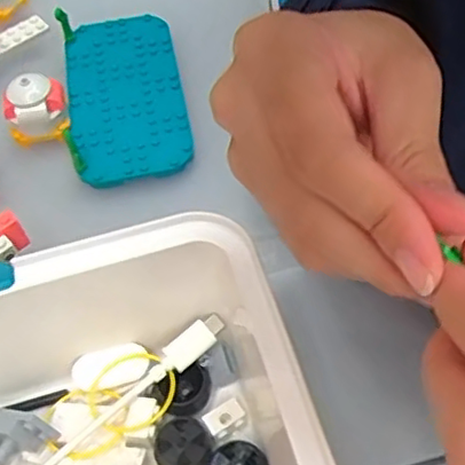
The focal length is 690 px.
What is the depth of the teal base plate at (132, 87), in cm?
39.0
